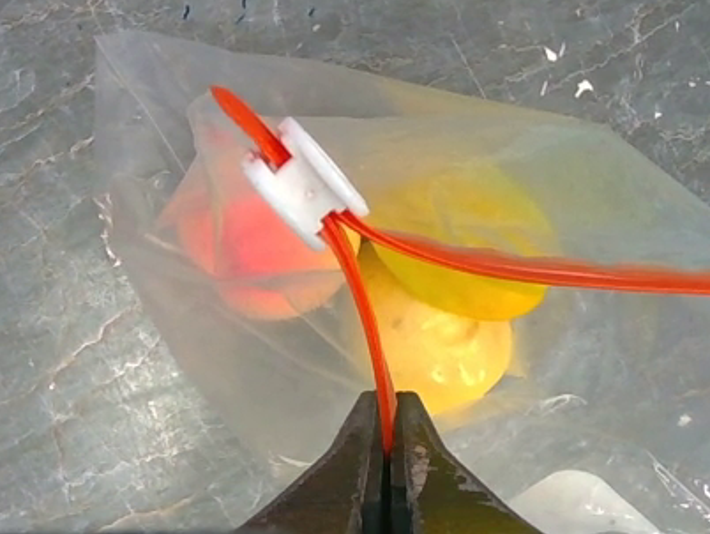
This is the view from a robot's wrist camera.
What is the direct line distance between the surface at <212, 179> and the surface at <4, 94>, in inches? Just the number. 3.9
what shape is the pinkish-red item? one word round
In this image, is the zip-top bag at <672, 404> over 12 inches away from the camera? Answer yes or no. Yes
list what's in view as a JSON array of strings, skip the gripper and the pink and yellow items ["clear plastic bag", "red-orange zip strip", "white zip slider", "grey marbled surface", "white object at the bottom edge"]
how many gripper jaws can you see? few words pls two jaws
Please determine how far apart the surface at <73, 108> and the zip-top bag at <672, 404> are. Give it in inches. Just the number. 14.1
